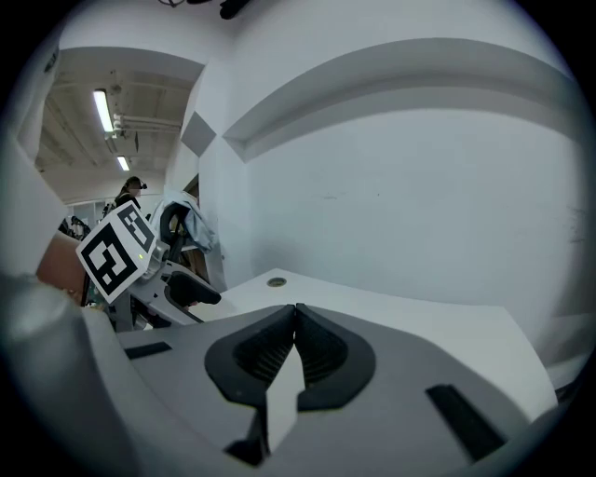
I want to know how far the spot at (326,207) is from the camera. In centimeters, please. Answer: Roughly 53.2 centimeters.
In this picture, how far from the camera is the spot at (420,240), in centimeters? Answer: I'd say 35.7 centimeters.
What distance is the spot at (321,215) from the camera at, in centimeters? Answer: About 54.9 centimeters.
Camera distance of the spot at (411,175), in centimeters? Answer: It's about 34.3 centimeters away.
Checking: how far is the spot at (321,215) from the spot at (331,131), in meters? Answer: They're about 0.332 meters apart.
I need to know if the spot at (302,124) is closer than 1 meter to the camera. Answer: yes
